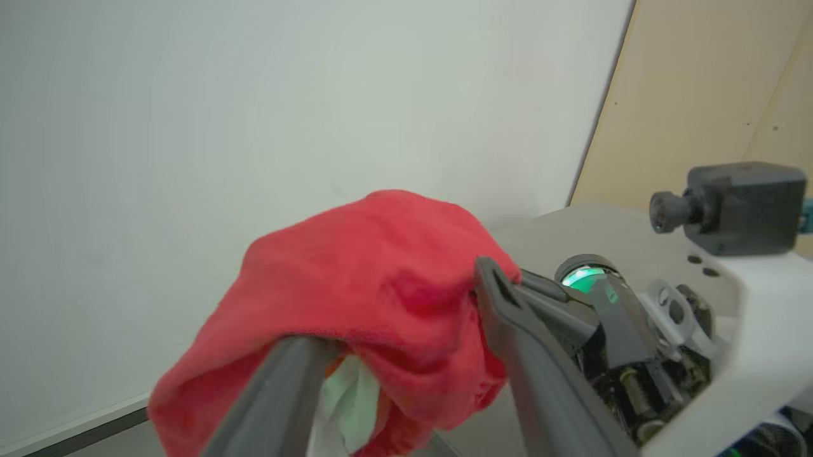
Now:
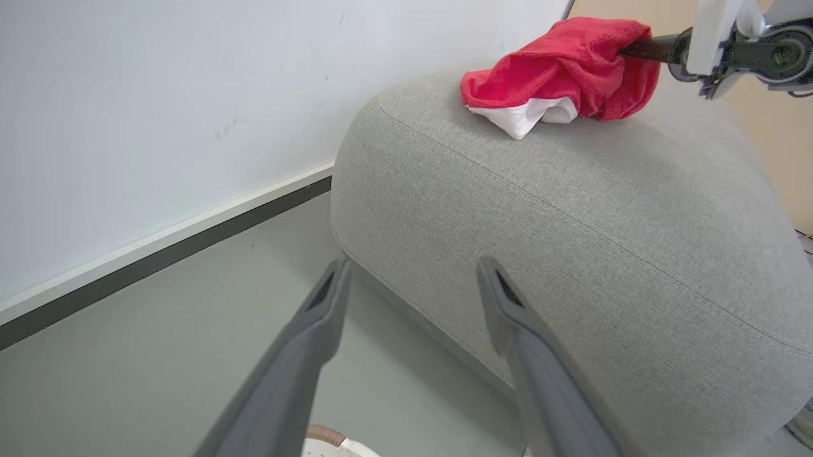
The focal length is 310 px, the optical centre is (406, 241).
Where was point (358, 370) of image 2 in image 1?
out of view
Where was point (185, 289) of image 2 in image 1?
hidden
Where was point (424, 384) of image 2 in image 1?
out of view
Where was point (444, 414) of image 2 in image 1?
out of view
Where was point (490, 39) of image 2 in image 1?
[505, 205]
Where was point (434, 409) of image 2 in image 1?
out of view
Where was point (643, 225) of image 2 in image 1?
hidden
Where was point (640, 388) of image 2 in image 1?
out of view
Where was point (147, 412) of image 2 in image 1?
out of view
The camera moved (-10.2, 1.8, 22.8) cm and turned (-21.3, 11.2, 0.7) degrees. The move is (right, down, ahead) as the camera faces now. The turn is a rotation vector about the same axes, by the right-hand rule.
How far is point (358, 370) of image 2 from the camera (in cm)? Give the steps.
Same point in image 1: out of view, so can't triangulate
Depth: about 46.8 cm
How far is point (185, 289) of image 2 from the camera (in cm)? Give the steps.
Same point in image 1: hidden, so can't triangulate
Depth: about 49.8 cm
